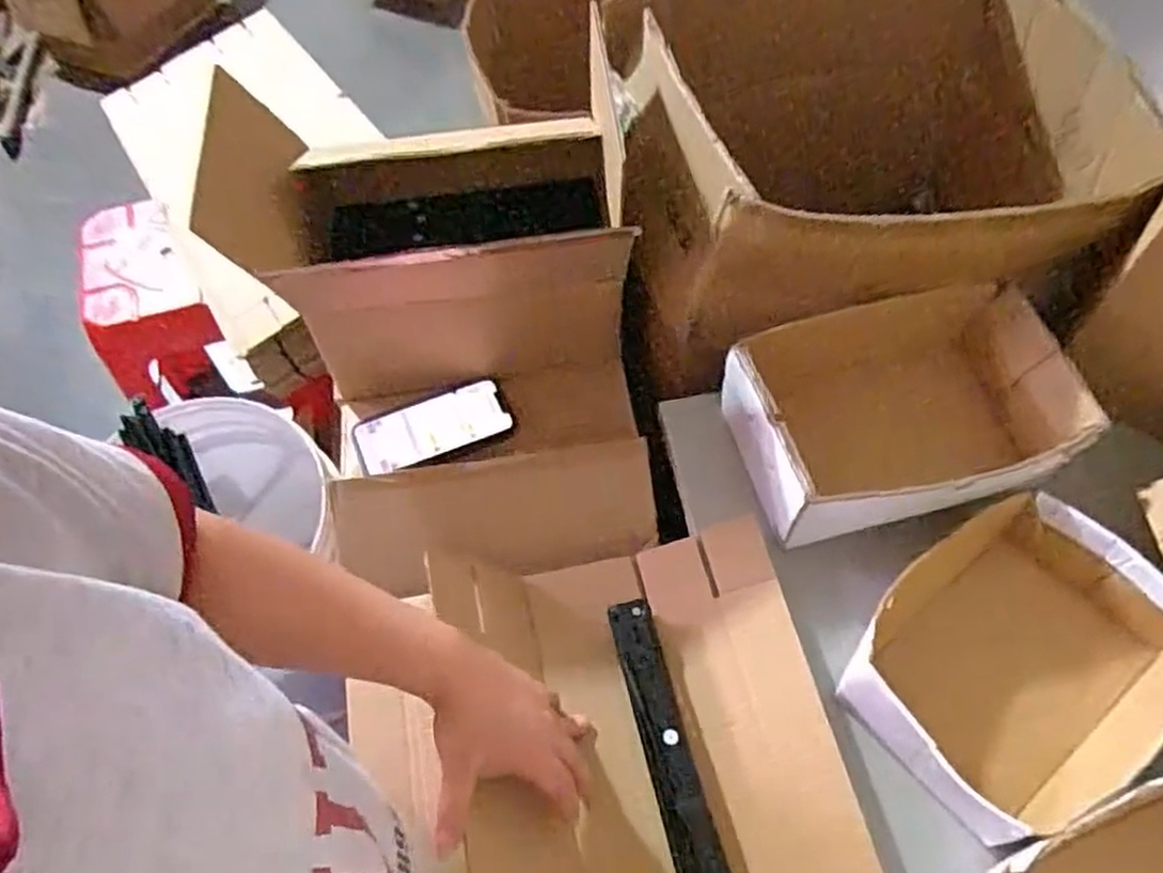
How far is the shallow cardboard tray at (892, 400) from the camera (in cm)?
67.6
